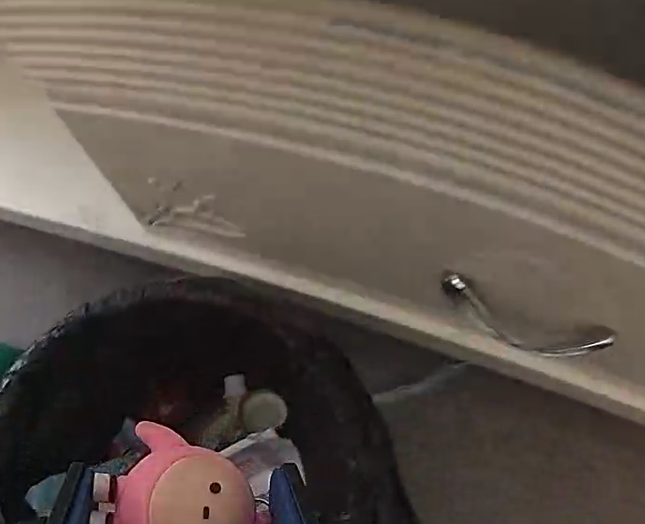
Query: What is the distance between the camera and the trash bin at x=362, y=423? No need to be exact.
Result: 33 cm.
Query: Please report the distance between the lens and the metal drawer handle at x=547, y=347. No need to be exact.
Result: 33 cm.
Query: Please tell me whether pixel x=137, y=395 or pixel x=12, y=54 is farther from the camera.
Result: Pixel x=137, y=395.
Query: If you measured straight from pixel x=429, y=57 to the metal drawer handle at x=547, y=347 with a ruler, what would you get? No need to be exact.
Result: 22 cm.
Query: Under 40 cm from the camera, pixel x=429, y=57? True or false?
Result: True.
Query: Is pixel x=210, y=45 located more distant from the camera compared to pixel x=180, y=310? True or false?
Result: False.
Query: Which is nearer to us in this shot, pixel x=639, y=482 or pixel x=34, y=438?
Result: Pixel x=34, y=438.
